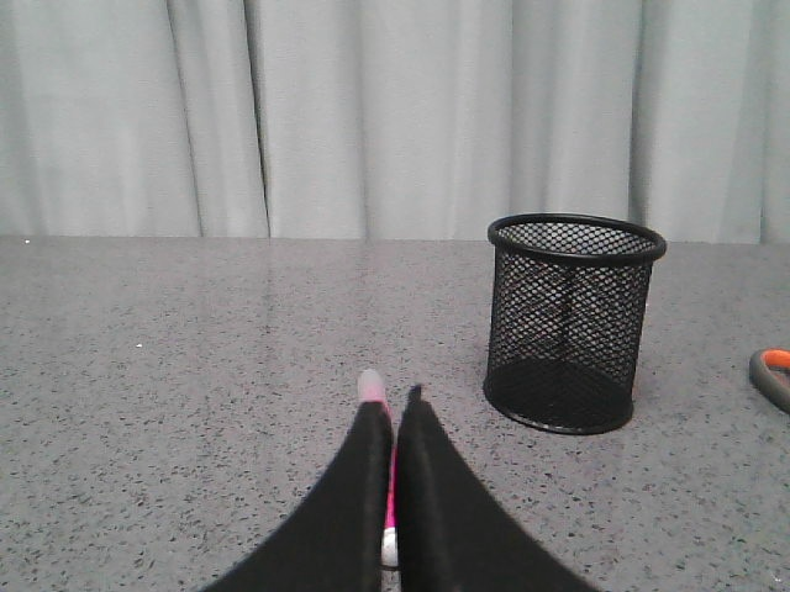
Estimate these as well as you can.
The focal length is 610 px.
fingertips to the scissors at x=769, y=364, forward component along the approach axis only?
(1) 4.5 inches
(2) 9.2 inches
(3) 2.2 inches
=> 2
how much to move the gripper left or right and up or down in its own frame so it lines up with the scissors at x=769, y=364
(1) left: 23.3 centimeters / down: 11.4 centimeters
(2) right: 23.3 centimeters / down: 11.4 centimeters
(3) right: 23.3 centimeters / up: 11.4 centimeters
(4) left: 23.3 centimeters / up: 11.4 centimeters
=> 2
